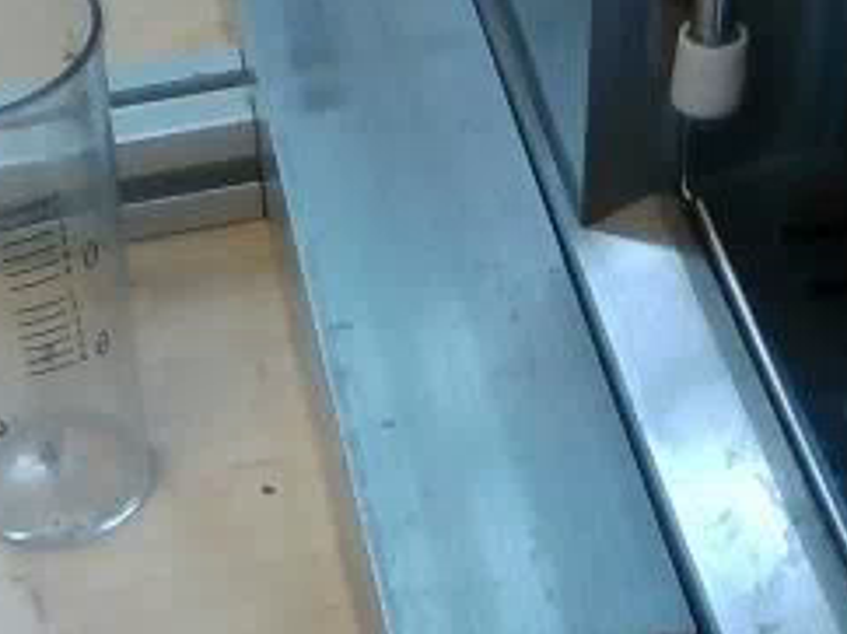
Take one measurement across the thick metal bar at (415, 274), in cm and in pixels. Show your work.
True span ≈ 5.2 cm
Endpoints: (294, 301), (554, 244)
Span in the image = √((554 - 294)² + (301 - 244)²) = 266 px
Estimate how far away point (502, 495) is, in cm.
37.6
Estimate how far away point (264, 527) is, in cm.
44.7
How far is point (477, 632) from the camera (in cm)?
35.7
